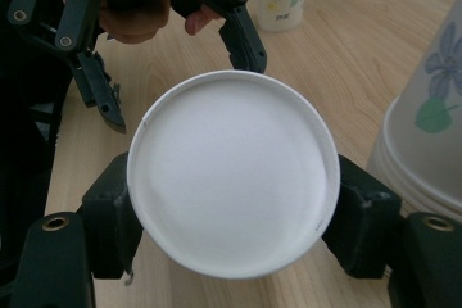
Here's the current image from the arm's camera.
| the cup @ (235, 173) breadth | 5.7 cm |
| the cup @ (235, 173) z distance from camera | 7.8 cm |
